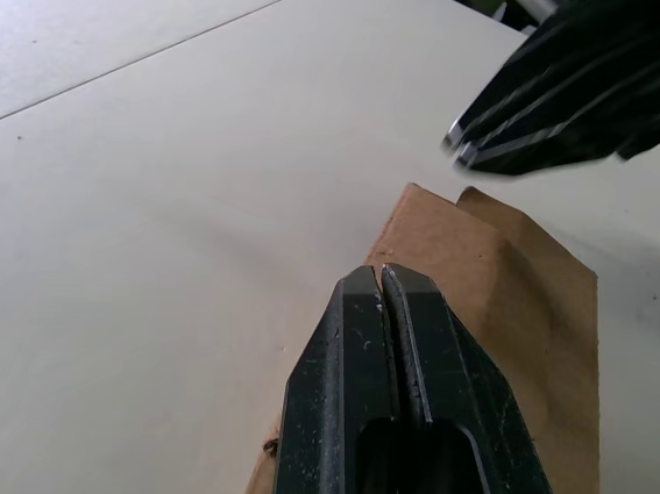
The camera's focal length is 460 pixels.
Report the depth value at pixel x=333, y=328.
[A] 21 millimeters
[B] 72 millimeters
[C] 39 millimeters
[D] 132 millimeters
[B] 72 millimeters
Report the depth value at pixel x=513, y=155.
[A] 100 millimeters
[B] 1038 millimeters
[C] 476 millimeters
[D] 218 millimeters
[A] 100 millimeters
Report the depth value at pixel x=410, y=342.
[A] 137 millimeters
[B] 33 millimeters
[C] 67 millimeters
[C] 67 millimeters
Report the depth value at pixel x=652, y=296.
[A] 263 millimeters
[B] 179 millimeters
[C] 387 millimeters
[A] 263 millimeters
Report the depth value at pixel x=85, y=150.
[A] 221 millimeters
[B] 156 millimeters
[A] 221 millimeters
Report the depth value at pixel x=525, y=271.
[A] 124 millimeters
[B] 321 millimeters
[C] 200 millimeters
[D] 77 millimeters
[A] 124 millimeters
